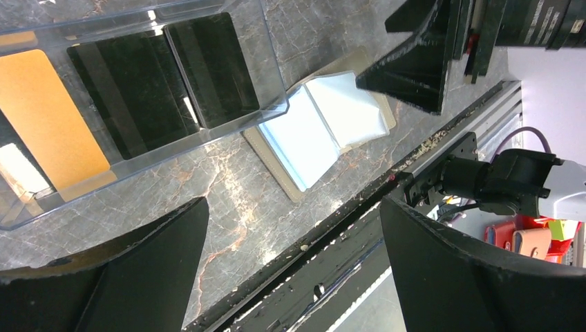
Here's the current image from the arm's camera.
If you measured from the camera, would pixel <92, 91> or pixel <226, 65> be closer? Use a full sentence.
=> Pixel <92, 91> and pixel <226, 65> differ in depth, and the closer of them is pixel <92, 91>.
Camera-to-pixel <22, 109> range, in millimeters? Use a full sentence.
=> As far as I can tell, pixel <22, 109> is 185 mm from the camera.
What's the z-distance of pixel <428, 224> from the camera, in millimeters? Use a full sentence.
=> In camera coordinates, pixel <428, 224> has a depth of 107 mm.
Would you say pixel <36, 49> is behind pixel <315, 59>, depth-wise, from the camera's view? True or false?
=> False.
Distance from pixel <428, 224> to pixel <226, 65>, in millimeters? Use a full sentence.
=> Taking depth into account, pixel <226, 65> and pixel <428, 224> are 212 mm apart.
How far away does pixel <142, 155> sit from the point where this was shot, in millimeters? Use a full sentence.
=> The distance between the camera and pixel <142, 155> comes out to 246 mm.
